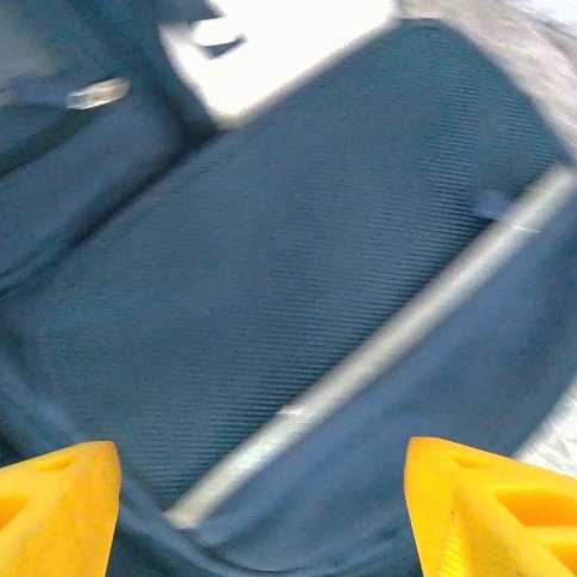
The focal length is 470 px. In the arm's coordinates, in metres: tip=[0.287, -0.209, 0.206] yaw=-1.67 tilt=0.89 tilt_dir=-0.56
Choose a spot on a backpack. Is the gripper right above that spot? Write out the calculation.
Backpack: pixel (273, 239)
Spot straight below the gripper: (124, 452)
Error right in the picture ≈ 0.049 m
Error up in the picture ≈ 0.086 m
Picture right, in the arm's axes = (cos(yaw), sin(yaw)) = (cos(-1.67), sin(-1.67)) = (-0.099, -0.995)
Picture up, in the arm's axes = (-sin(yaw), cos(yaw)) = (0.995, -0.099)
Move = error right × picture right + error up × picture up = 0.049 × (-0.099, -0.995) + 0.086 × (0.995, -0.099) = (0.081, -0.057) m
New position = tip + move = (0.287, -0.209) + (0.081, -0.057) = (0.368, -0.266) m
Length of the move = √(0.081² + (-0.057)²) = 0.099 m
Lined up (within 0.02 m)? 0.099 ≥ 0.02, so no
